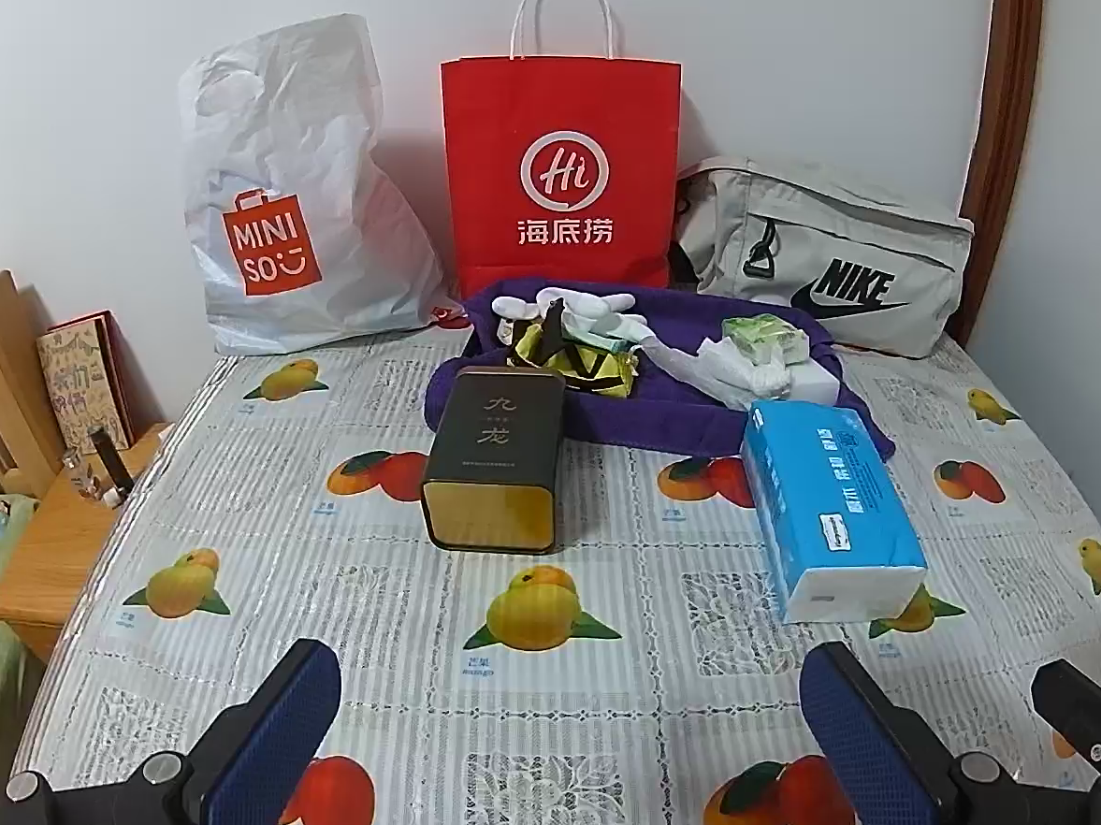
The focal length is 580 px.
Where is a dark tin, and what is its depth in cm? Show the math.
Position in the image: (492, 462)
Edge pixels: (428, 455), (558, 463)
Apparent size = sqrt((558 - 428)^2 + (463 - 455)^2) = 130 px
Physical size: about 7.8 cm
Depth = focal length * physical size / apparent size = 580 * 7.8 / 130 = 34.8 cm
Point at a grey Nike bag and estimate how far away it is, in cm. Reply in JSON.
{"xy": [833, 275], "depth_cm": 52.7}
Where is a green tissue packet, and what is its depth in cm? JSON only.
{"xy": [763, 336], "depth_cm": 45.6}
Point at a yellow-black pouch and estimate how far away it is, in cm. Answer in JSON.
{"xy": [581, 369], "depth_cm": 47.8}
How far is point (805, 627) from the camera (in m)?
0.326
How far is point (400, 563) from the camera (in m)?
0.356
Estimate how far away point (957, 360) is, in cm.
59.2
